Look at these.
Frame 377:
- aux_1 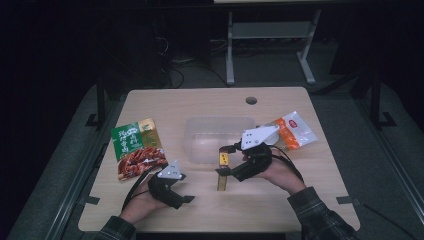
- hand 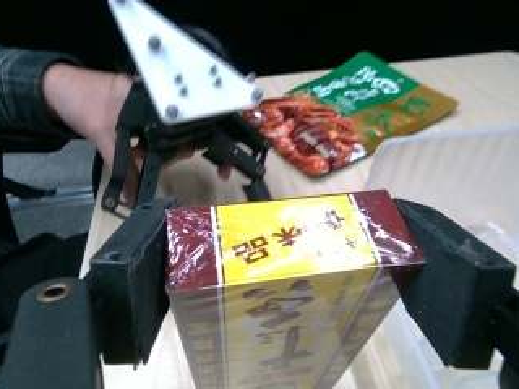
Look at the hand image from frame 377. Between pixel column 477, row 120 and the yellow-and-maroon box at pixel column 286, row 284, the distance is 43 cm.
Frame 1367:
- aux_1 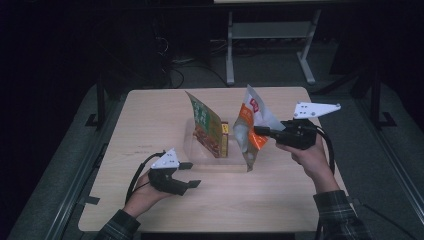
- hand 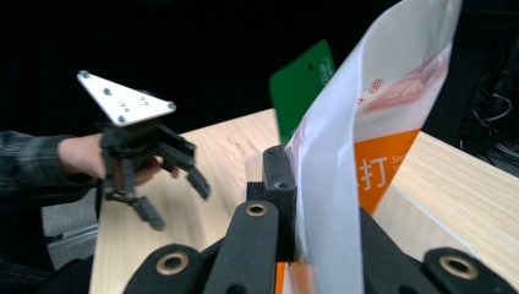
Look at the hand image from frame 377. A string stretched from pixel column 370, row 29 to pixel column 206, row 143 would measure 69 cm.
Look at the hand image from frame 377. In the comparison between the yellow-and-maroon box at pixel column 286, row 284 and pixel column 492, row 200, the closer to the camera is the yellow-and-maroon box at pixel column 286, row 284.
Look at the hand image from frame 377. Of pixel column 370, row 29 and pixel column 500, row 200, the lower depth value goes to pixel column 500, row 200.
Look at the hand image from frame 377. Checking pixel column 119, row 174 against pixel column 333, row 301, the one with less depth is pixel column 333, row 301.
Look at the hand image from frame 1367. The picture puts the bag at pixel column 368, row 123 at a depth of 12 cm.
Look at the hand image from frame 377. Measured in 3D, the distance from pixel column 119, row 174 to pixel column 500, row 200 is 28 cm.
